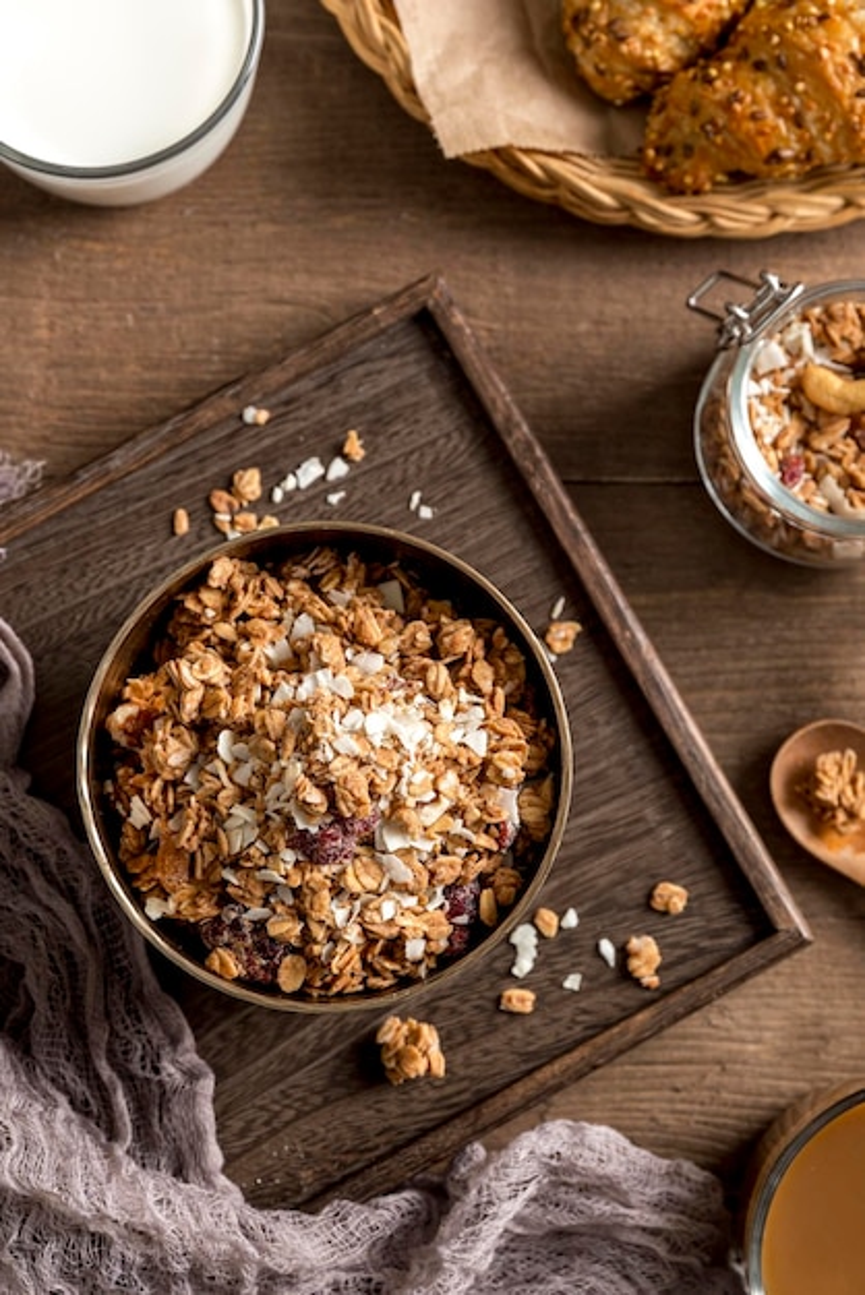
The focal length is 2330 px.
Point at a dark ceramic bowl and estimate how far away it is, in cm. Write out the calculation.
Pixel: (272, 557)
Endpoints: (90, 842), (541, 644)
Apparent span = sqrt((541 - 90)^2 + (842 - 644)^2) = 493 px
True span ≈ 14.5 cm
Distance = focal length * true span / apparent span = 2330 * 14.5 / 493 = 68.5 cm
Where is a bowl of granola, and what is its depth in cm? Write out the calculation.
Pixel: (325, 768)
Endpoints: (85, 822), (565, 714)
Apparent span = sqrt((565 - 85)^2 + (822 - 714)^2) = 492 px
True span ≈ 14.2 cm
Distance = focal length * true span / apparent span = 2330 * 14.2 / 492 = 67.2 cm
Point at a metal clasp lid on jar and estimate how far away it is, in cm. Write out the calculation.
Pixel: (746, 313)
Endpoints: (690, 309), (803, 290)
Apparent span = sqrt((803 - 690)^2 + (309 - 290)^2) = 115 px
True span ≈ 3.6 cm
Distance = focal length * true span / apparent span = 2330 * 3.6 / 115 = 72.9 cm
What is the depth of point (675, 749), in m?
0.73
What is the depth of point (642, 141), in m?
0.77
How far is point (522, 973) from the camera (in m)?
0.73
